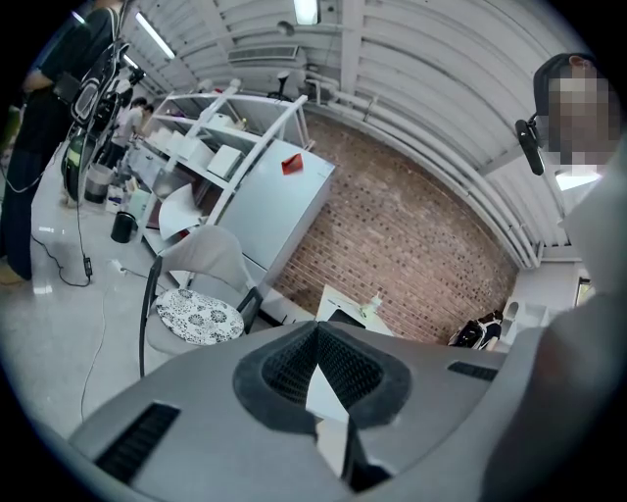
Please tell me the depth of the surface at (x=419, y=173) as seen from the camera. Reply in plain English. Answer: The camera sees the surface at (x=419, y=173) at a depth of 58.3 inches.
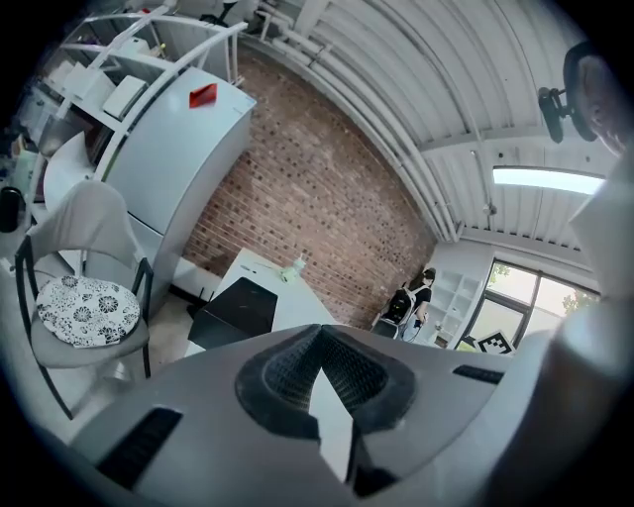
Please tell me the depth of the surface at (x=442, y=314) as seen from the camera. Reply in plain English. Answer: The camera sees the surface at (x=442, y=314) at a depth of 72.8 inches.
